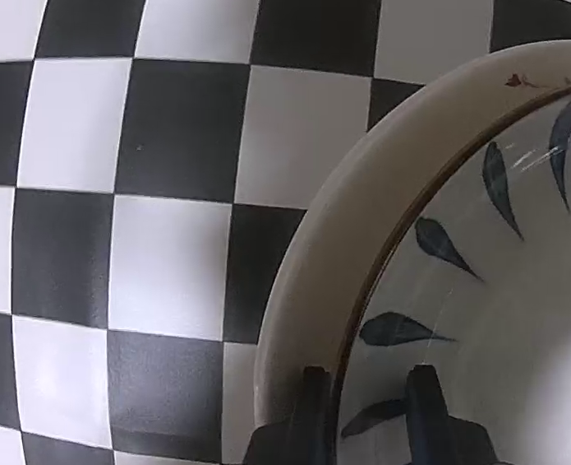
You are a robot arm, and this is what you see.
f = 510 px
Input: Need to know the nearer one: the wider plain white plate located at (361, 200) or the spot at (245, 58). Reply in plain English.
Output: Comparing how far the wider plain white plate located at (361, 200) and the spot at (245, 58) are from the camera, the nearer is the wider plain white plate located at (361, 200).
